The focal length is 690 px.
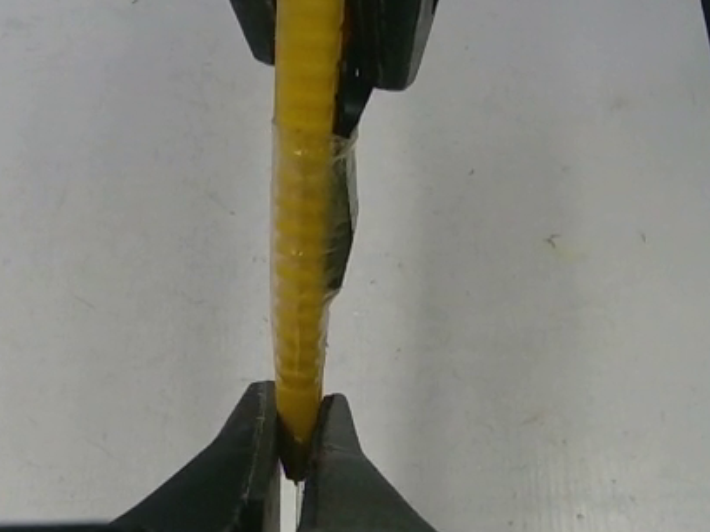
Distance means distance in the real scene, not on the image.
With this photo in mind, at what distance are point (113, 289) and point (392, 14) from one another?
0.334 m

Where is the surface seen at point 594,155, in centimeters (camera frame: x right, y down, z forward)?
(13.8, -6.3, 40.9)

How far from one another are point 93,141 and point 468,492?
310 mm

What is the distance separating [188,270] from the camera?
0.396 meters

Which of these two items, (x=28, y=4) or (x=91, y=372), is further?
(x=28, y=4)

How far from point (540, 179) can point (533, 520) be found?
19.0 cm

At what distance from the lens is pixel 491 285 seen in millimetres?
382

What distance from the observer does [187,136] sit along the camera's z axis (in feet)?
1.411

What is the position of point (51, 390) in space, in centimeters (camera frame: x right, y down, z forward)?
(-17.2, 7.0, 37.4)

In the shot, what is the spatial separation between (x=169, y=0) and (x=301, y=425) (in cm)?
42.5

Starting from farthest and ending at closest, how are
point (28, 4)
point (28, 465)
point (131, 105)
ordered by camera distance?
point (28, 4)
point (131, 105)
point (28, 465)

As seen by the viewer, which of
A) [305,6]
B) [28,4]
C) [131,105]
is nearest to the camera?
[305,6]

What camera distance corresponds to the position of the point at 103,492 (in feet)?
1.148

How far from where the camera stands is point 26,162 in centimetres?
43.1

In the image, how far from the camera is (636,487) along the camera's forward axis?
337mm

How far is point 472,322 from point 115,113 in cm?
26.1

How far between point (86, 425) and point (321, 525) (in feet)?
1.080

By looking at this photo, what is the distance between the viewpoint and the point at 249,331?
380 millimetres

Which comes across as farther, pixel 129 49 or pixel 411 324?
pixel 129 49

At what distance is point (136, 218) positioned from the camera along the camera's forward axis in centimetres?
41.1

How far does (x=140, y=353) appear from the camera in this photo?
37.8 centimetres

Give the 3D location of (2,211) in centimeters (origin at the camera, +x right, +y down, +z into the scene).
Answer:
(-22.0, -3.4, 41.9)

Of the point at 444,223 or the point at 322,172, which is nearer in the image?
the point at 322,172
